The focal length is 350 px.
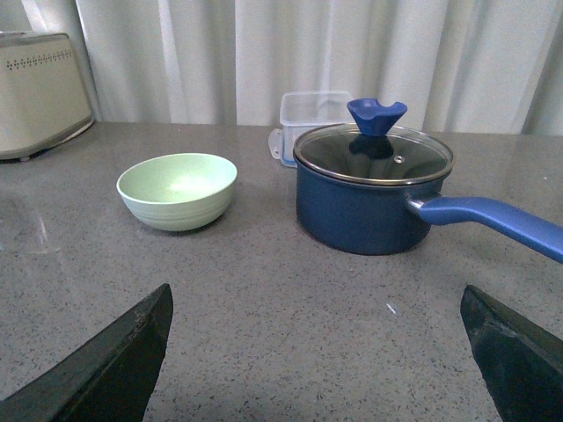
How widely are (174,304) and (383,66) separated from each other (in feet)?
2.005

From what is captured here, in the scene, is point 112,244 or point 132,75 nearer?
point 112,244

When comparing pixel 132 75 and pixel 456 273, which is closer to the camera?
pixel 456 273

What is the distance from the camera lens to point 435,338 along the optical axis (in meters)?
0.271

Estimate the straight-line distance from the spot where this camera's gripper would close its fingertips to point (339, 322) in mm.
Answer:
200

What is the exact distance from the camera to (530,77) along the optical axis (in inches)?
25.76

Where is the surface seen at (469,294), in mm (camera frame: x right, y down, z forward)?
(52, 22, 97)

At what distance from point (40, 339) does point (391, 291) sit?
0.959 ft

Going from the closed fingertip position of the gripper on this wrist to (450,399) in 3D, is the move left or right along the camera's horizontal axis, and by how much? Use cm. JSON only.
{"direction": "right", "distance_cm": 10.4}

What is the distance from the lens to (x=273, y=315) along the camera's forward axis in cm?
29.2

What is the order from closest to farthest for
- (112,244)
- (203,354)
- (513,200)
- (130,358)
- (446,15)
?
1. (130,358)
2. (203,354)
3. (112,244)
4. (513,200)
5. (446,15)

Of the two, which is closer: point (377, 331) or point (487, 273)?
point (377, 331)

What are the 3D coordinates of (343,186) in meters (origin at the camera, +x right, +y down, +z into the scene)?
(0.057, -0.026, 0.324)

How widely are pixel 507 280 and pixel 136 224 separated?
0.397 metres

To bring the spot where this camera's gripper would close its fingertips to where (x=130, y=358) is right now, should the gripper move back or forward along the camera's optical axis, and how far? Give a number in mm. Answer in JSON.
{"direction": "back", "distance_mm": 24}

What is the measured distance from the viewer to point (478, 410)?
222 mm

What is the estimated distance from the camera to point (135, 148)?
2.096 feet

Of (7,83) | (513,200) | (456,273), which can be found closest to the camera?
(456,273)

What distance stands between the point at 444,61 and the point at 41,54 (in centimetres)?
73.4

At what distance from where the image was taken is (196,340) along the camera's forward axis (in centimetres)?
27.0

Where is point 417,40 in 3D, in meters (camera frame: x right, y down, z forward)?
(0.247, -0.318, 0.632)

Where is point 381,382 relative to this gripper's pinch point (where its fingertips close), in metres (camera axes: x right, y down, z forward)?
(0.061, 0.093, 0.139)

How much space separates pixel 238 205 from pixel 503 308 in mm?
383

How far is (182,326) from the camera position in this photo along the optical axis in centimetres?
28.2

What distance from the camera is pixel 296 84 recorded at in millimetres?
715

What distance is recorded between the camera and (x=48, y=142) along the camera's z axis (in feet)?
2.044

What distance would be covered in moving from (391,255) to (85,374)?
1.092 ft
